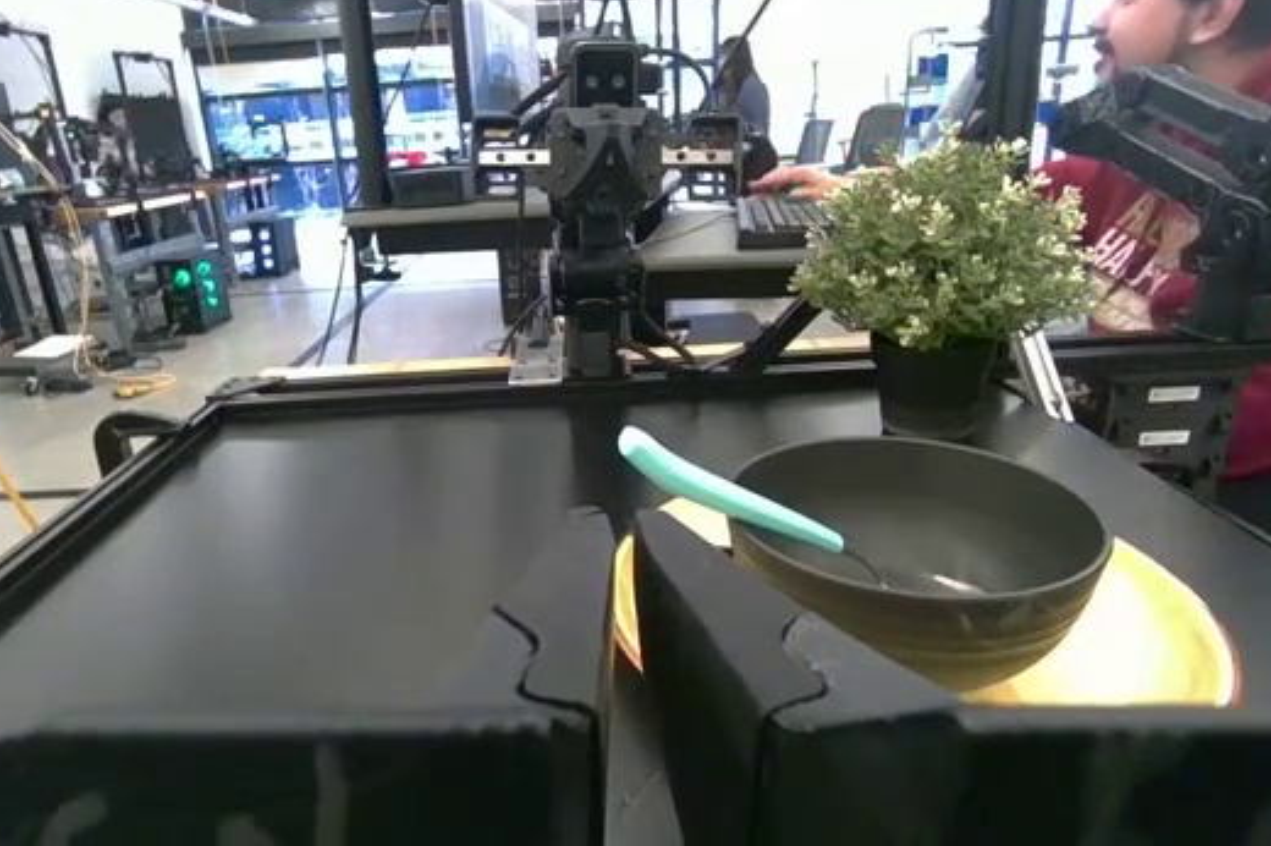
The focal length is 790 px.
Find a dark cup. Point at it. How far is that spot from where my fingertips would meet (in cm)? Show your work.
Where the fingertips would meet: pixel (627, 552), depth ≈ 11.0 cm
Dark cup: pixel (939, 553), depth ≈ 36.4 cm
Ahead = object depth − fingertip depth = 36.4 − 11.0 = 25.4 cm
Right of the fingertips ≈ 16.8 cm
Down from the fingertips ≈ 4.6 cm
Distance = √(ahead² + right² + down²) = √(25.4² + 16.8² + 4.6²) = 30.8 cm
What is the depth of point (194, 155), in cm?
495.7
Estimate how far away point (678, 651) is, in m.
0.084
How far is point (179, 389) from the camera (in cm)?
369.1
